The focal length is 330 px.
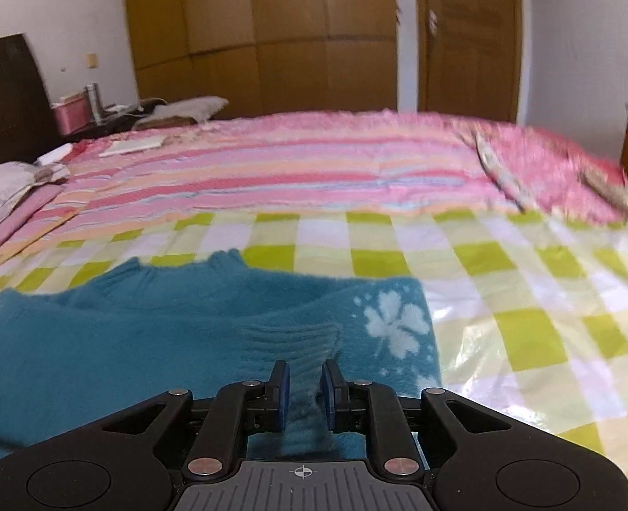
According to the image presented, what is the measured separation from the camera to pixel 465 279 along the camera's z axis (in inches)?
11.46

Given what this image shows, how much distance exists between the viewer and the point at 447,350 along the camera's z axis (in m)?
0.228

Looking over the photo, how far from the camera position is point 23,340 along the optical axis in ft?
0.637

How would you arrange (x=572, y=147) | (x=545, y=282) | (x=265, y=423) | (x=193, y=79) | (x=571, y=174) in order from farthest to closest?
(x=193, y=79) → (x=572, y=147) → (x=571, y=174) → (x=545, y=282) → (x=265, y=423)

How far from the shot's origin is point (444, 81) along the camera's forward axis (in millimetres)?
2250

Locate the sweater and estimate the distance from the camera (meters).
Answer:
(102, 336), 0.209 meters

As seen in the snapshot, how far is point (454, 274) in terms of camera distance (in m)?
0.300

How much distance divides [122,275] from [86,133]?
4.020ft

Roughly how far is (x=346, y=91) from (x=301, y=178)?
1.639 metres

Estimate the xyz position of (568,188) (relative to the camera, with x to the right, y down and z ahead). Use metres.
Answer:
(0.499, -0.144, 0.510)

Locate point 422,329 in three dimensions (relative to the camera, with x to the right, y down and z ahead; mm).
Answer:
(70, 47, 206)

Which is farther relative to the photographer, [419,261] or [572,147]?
[572,147]

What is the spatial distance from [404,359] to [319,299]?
0.076 meters

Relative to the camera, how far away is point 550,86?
6.141 feet

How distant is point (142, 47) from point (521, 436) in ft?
7.978

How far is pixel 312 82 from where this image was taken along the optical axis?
1847mm

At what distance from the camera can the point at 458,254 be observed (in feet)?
1.079

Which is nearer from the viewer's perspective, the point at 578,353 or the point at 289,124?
the point at 578,353
